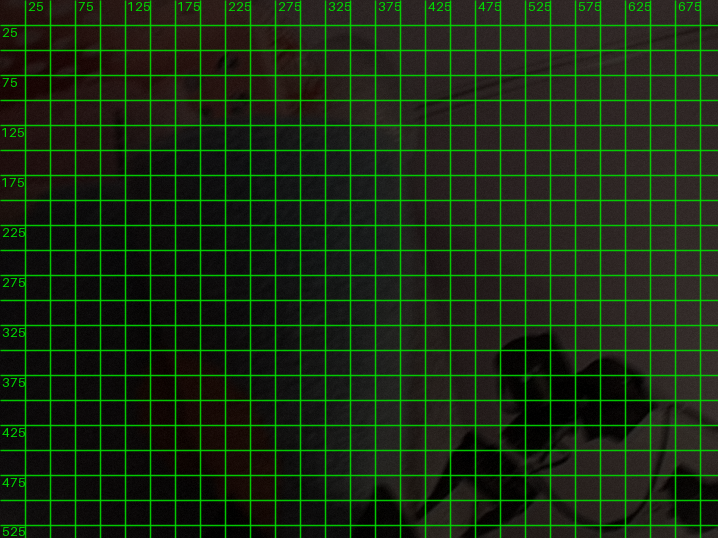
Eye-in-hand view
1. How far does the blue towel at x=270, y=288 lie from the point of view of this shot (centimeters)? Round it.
7 cm.
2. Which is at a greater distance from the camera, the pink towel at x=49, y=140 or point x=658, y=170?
Point x=658, y=170.
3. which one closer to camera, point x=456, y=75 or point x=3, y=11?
Point x=3, y=11.
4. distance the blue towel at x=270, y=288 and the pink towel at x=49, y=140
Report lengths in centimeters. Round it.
9 cm.
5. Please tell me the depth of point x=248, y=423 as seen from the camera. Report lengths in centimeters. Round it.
7 cm.
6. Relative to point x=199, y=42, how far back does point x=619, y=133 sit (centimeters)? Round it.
61 cm.
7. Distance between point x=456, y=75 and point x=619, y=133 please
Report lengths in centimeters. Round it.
30 cm.
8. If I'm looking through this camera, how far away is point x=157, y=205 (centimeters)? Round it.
8 cm.
